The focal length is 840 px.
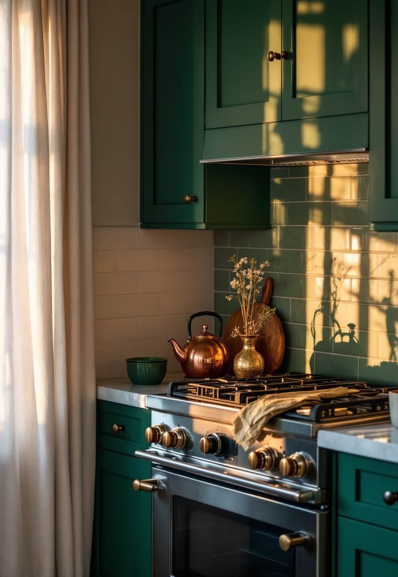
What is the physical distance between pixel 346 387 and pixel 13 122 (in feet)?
5.15

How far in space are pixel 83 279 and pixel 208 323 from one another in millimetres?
785

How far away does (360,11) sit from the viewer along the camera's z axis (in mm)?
2693

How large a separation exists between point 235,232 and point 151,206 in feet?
1.41

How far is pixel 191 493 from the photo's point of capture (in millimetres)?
2865

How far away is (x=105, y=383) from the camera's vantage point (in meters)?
3.43

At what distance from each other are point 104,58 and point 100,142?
1.15 feet

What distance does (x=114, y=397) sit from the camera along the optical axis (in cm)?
327

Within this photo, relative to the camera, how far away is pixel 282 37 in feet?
9.65

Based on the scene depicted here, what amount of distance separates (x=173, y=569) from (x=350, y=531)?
2.75 ft

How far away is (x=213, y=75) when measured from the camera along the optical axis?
3.23m

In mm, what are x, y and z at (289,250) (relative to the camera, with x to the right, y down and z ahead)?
(376, -160, 3492)

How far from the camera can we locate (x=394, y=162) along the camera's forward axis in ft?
8.55

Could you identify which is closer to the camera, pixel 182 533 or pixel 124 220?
pixel 182 533

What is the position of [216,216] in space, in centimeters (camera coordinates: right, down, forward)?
(7, -29, 339)

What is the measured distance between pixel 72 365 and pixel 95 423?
0.26 m

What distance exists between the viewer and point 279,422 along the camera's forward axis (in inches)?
100.0

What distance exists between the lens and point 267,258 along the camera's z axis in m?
3.60

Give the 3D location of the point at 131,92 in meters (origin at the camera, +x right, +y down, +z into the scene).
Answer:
(-0.29, -0.85, 3.61)
